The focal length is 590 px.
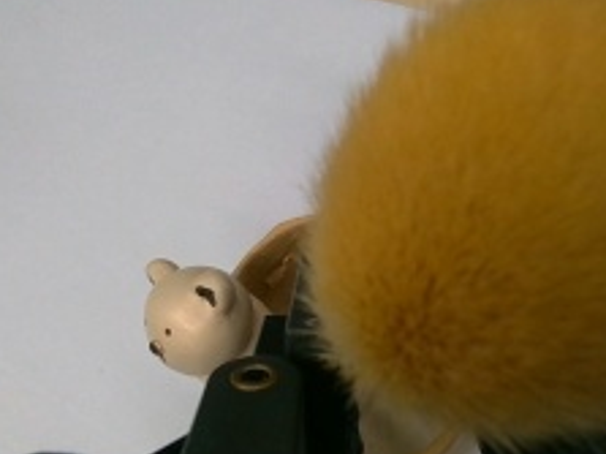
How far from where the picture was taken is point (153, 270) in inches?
6.23

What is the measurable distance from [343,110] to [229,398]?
0.23 m

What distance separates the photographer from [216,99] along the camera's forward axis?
30.9cm

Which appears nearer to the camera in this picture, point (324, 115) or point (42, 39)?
point (324, 115)

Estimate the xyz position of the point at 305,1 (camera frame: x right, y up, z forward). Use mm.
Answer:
(2, 122, 323)

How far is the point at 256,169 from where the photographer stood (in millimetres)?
282

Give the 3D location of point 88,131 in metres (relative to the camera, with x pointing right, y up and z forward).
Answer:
(-0.114, 0.051, 0.327)

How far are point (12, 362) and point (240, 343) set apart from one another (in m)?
0.18

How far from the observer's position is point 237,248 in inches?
10.45

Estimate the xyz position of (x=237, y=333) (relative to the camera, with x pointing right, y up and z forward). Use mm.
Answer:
(-15, -25, 143)

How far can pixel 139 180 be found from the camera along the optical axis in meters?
0.30

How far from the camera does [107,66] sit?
347 mm

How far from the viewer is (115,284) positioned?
0.28 m

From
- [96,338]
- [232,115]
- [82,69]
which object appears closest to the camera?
[96,338]

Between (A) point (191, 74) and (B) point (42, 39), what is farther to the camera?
(B) point (42, 39)

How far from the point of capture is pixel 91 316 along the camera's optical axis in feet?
0.90

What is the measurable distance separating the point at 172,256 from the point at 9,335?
3.36 inches

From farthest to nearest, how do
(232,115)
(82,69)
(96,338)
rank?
(82,69), (232,115), (96,338)

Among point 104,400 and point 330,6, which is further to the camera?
point 330,6

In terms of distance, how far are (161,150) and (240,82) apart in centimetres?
5.3

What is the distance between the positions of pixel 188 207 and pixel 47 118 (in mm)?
119

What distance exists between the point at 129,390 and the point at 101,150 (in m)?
0.13

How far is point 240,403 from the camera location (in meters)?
0.07
